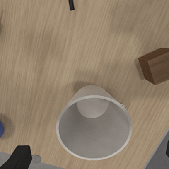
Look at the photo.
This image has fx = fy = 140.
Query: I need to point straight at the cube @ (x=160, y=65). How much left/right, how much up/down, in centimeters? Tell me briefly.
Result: Needs 8.8 cm to the right and 4.9 cm up to point at the cube @ (x=160, y=65).
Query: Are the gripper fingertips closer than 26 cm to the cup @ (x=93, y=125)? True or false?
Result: True
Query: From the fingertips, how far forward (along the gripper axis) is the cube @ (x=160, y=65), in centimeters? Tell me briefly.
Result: Around 9.3 cm to go.
